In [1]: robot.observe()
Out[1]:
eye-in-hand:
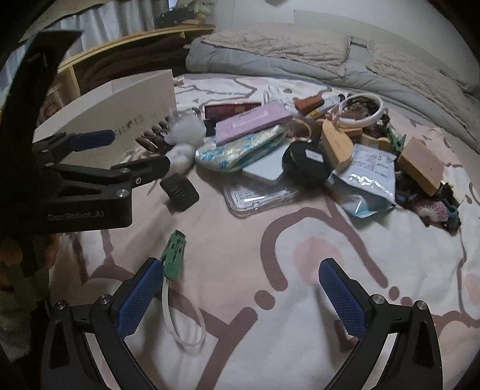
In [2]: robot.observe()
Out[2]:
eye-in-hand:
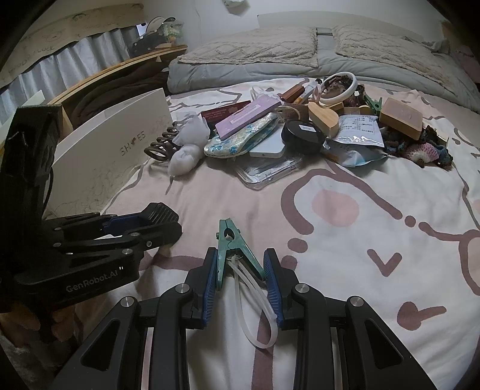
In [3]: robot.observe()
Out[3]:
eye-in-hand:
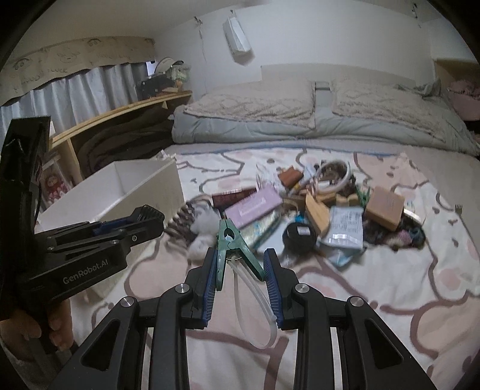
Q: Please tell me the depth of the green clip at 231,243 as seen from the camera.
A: Roughly 0.119 m.
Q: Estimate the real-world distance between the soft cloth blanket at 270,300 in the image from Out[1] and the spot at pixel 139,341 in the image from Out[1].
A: roughly 0.097 m
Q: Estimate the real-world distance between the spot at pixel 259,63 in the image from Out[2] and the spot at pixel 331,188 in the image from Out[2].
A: They're about 0.787 m apart.
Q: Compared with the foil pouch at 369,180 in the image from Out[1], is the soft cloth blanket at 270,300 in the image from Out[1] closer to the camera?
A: Yes
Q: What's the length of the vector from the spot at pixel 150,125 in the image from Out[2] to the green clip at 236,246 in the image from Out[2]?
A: It's about 0.307 m.
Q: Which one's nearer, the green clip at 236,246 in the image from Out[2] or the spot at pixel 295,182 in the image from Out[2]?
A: Pretty sure it's the green clip at 236,246 in the image from Out[2].
